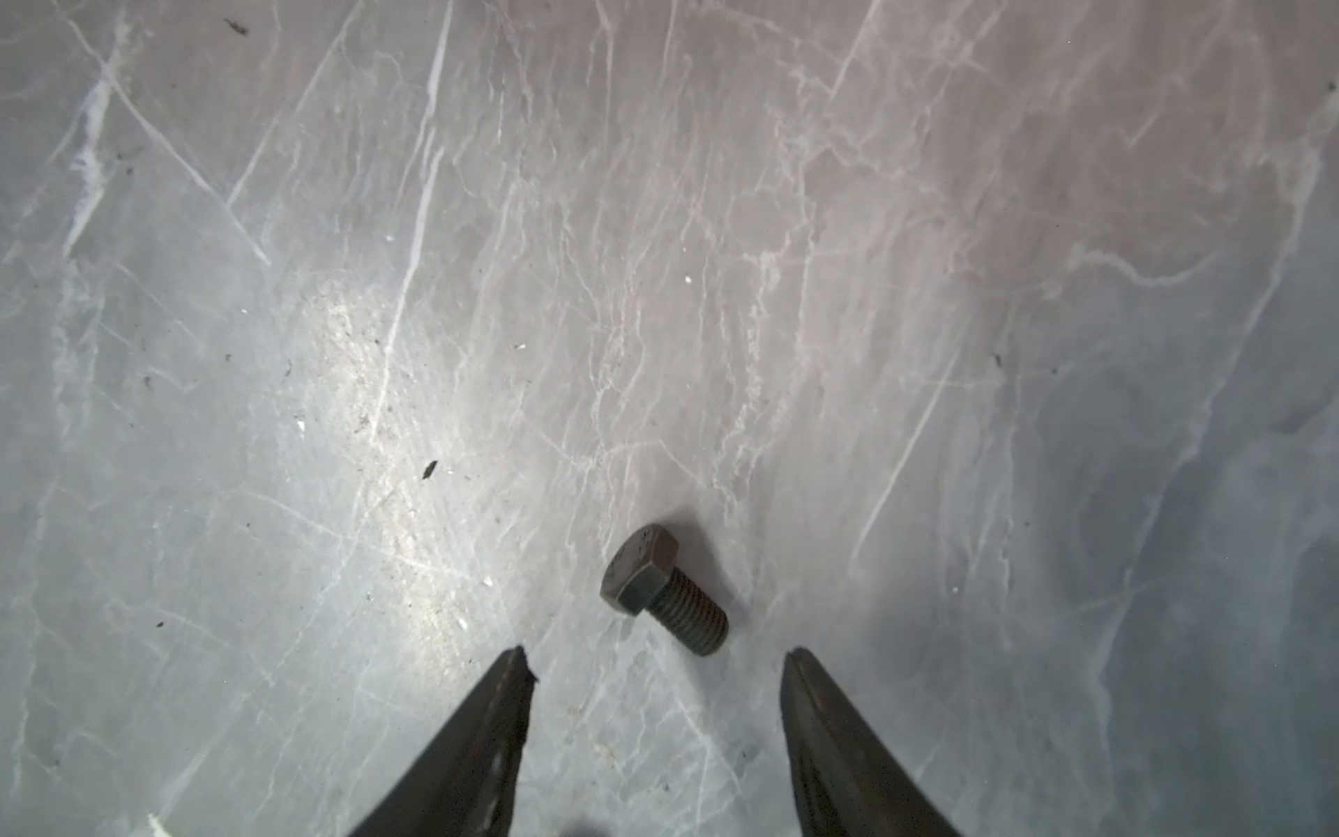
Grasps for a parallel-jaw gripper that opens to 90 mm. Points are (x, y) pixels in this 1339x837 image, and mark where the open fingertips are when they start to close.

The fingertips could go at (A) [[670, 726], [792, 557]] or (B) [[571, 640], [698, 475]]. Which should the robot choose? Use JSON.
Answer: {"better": "B", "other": "slips"}

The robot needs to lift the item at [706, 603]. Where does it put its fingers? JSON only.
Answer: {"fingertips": [[637, 672], [693, 476]]}

